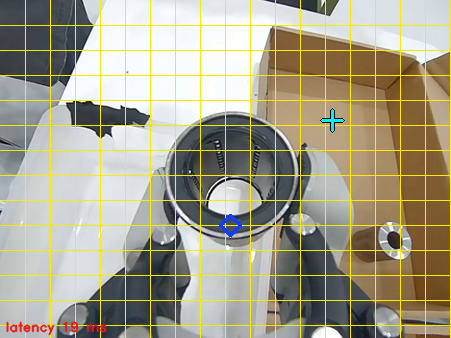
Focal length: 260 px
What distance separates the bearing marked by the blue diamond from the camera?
10.3 centimeters
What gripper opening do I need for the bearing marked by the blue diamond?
5.5 centimeters
